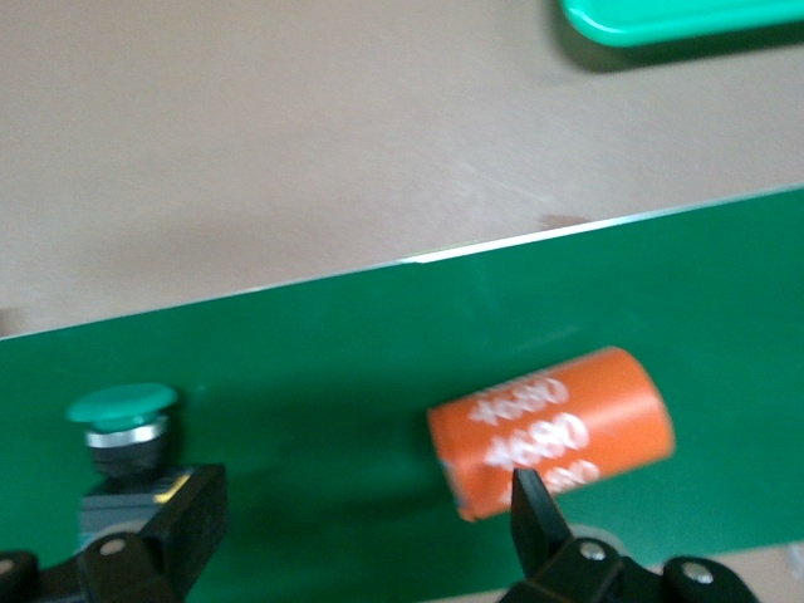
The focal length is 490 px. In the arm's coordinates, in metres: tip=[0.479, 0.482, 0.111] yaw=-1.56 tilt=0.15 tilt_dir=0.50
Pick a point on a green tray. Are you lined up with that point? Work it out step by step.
Green tray: at (308, 382)
Spot straight below the gripper: (387, 441)
Offset right in the image: about -0.035 m
Offset up in the image: about 0.026 m
Image right, in the arm's axes = (cos(yaw), sin(yaw)) = (cos(-1.56), sin(-1.56)) = (0.011, -1.000)
Image up, in the arm's axes = (-sin(yaw), cos(yaw)) = (1.000, 0.011)
Move = offset right * image right + offset up * image up = -0.035 * (0.011, -1.000) + 0.026 * (1.000, 0.011) = (0.026, 0.035) m
Goal = tip + move = (0.479, 0.482) + (0.026, 0.035) = (0.505, 0.517) m
Distance to move = sqrt(0.026^2 + 0.035^2) = 0.044 m
Lined up (within 0.02 m)? 0.044 >= 0.02, so no
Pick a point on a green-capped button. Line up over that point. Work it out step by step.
Green-capped button: at (127, 407)
Spot straight below the gripper: (387, 441)
Offset right in the image: about -0.110 m
Offset up in the image: about 0.017 m
Image right, in the arm's axes = (cos(yaw), sin(yaw)) = (cos(-1.56), sin(-1.56)) = (0.011, -1.000)
Image up, in the arm's axes = (-sin(yaw), cos(yaw)) = (1.000, 0.011)
Move = offset right * image right + offset up * image up = -0.110 * (0.011, -1.000) + 0.017 * (1.000, 0.011) = (0.016, 0.110) m
Goal = tip + move = (0.479, 0.482) + (0.016, 0.110) = (0.495, 0.592) m
Distance to move = sqrt(0.016^2 + 0.110^2) = 0.111 m
Lined up to begin with (within 0.02 m)? 0.111 >= 0.02, so no
